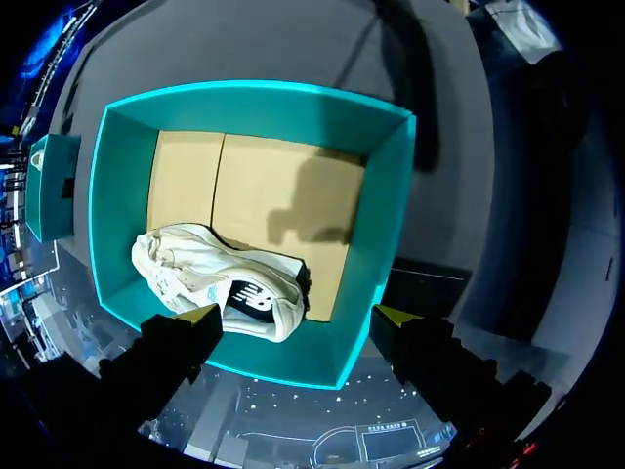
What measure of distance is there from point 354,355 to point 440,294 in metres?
0.249

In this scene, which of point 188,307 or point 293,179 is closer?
point 188,307

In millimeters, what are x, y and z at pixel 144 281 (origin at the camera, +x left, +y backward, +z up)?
(296, -285, -87)

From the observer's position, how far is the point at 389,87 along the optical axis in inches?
10.19

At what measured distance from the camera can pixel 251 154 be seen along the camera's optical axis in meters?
0.279

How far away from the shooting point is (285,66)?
256mm

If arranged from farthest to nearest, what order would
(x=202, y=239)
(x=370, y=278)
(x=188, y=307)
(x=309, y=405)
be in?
(x=309, y=405) > (x=202, y=239) > (x=188, y=307) > (x=370, y=278)

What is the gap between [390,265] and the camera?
0.166m

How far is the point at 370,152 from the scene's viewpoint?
0.835 feet

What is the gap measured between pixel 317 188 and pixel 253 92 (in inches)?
6.45

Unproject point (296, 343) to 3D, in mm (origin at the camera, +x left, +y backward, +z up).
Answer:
(14, -260, -153)

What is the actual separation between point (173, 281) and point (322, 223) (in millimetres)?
217

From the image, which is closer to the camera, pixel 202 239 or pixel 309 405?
pixel 202 239

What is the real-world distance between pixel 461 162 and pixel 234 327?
44.2 cm

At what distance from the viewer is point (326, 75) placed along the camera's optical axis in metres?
0.259

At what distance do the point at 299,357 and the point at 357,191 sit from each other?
24.1cm

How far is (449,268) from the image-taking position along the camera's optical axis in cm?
31.1

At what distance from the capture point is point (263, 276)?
0.225m

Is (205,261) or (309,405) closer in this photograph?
(205,261)

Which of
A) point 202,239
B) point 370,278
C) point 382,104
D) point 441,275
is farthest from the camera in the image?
point 441,275

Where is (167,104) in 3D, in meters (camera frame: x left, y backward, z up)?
(0.161, -0.163, 0.151)

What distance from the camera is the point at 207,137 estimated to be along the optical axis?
272 millimetres

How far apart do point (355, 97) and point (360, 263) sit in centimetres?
17.4
